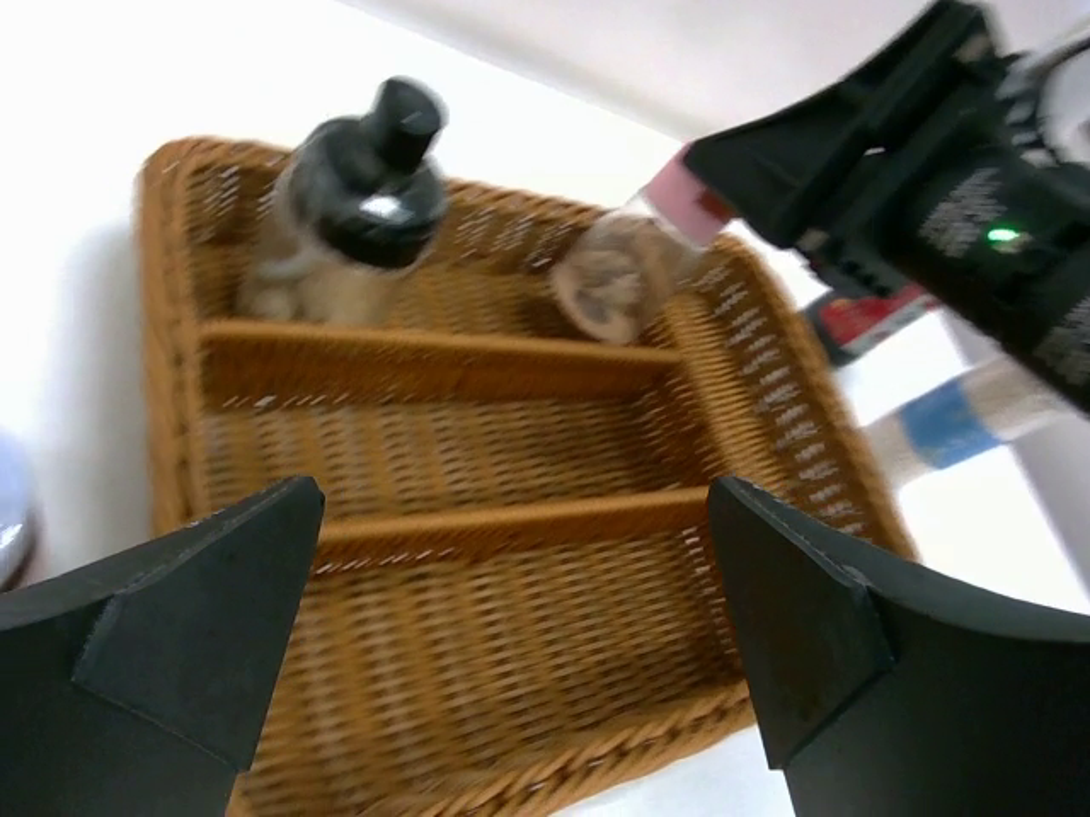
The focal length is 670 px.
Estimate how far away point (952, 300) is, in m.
0.243
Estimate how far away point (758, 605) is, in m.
0.117
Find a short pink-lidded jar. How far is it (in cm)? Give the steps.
Location: (634, 259)
Edge pixels: (573, 323), (707, 189)
Apparent span = sqrt((707 - 573)**2 + (323 - 189)**2) = 190 px
Real span ~ 9.7 cm
Depth = focal length * real span / apparent span = 670 * 9.7 / 190 = 34.2 cm
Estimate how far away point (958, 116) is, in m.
0.229
